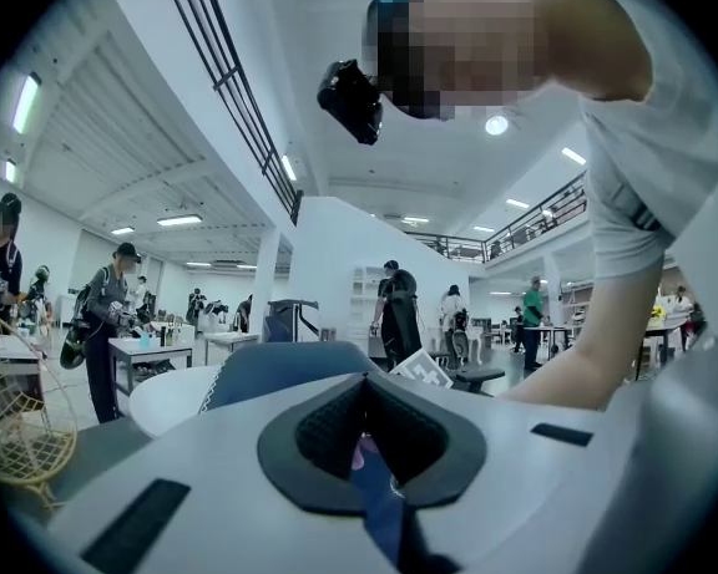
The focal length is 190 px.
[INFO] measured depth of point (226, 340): 181 centimetres
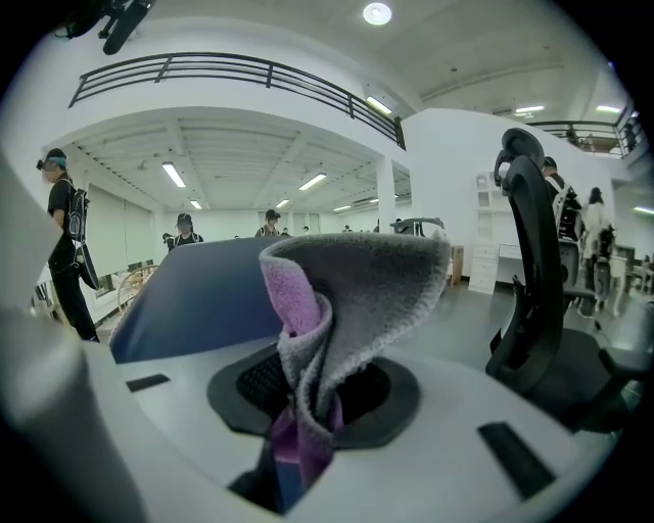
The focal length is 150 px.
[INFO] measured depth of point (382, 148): 204 centimetres
